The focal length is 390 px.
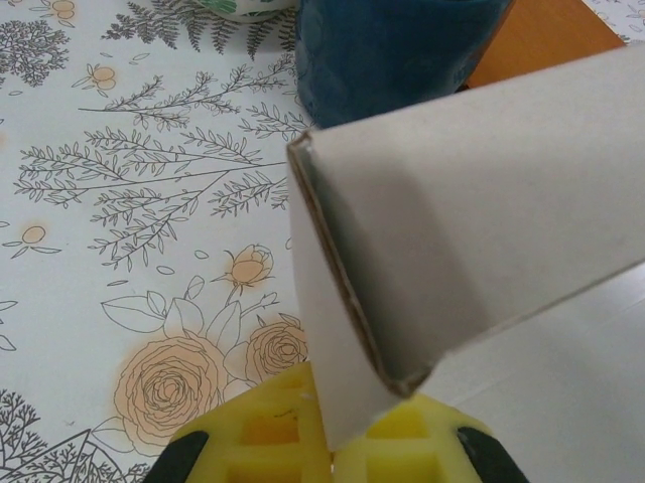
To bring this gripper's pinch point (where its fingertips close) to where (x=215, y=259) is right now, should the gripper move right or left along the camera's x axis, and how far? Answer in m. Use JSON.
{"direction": "left", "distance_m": 0.049}

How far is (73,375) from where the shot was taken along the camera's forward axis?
0.14 m

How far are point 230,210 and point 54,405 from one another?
0.10 meters

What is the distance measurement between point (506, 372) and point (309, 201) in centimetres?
14.0

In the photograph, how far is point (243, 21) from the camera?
8.97 inches

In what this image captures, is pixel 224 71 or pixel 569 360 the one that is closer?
pixel 569 360

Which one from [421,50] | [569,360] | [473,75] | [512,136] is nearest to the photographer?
[512,136]

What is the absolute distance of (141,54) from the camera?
213 mm

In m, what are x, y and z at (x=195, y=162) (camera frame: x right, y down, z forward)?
(-0.063, -0.038, 0.187)

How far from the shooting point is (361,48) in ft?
0.48

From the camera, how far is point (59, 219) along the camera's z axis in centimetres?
16.7

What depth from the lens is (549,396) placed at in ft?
0.51

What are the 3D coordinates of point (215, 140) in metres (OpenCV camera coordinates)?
(-0.055, -0.050, 0.194)

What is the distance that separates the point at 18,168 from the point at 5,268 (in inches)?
1.92

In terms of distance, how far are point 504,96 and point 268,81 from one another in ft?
0.57

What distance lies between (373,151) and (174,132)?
16.2 cm

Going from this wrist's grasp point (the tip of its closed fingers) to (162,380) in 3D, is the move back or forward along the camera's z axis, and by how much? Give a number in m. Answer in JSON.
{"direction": "forward", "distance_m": 0.051}

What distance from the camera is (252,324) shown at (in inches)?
6.21

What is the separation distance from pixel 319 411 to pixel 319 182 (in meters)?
0.04

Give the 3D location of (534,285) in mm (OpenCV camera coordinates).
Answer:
(26, 5, 49)

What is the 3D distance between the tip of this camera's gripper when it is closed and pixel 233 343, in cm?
7.1

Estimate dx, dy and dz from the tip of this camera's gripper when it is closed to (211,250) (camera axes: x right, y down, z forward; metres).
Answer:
(-0.051, -0.031, 0.076)

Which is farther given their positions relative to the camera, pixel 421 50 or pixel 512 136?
pixel 421 50

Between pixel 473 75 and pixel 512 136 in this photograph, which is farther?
pixel 473 75

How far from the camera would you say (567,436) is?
5.97 inches

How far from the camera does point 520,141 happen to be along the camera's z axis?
0.06 meters

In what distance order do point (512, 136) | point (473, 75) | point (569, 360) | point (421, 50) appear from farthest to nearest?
point (473, 75) → point (569, 360) → point (421, 50) → point (512, 136)
